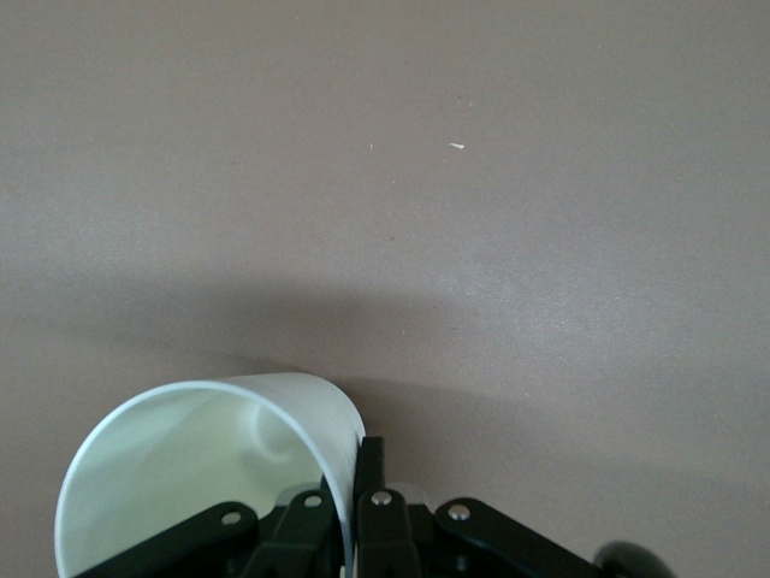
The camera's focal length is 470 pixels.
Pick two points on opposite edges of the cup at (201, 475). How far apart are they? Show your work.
Actual span ≈ 8.0 cm
Edges: (64, 476), (353, 474)
Span in pixels = sqrt((353 - 64)^2 + (476 - 474)^2) = 289 px
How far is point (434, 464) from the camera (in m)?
0.205
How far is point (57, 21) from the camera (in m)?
0.224
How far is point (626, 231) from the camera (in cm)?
20.5
